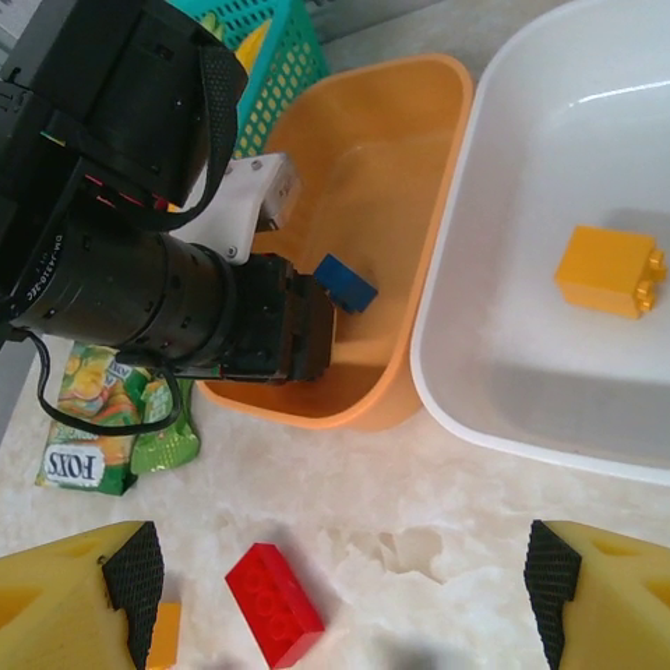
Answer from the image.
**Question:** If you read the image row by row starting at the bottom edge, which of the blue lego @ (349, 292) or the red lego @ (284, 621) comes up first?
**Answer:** the red lego

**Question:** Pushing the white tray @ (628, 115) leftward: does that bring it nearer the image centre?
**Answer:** yes

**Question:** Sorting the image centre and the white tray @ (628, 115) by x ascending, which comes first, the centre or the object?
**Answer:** the centre

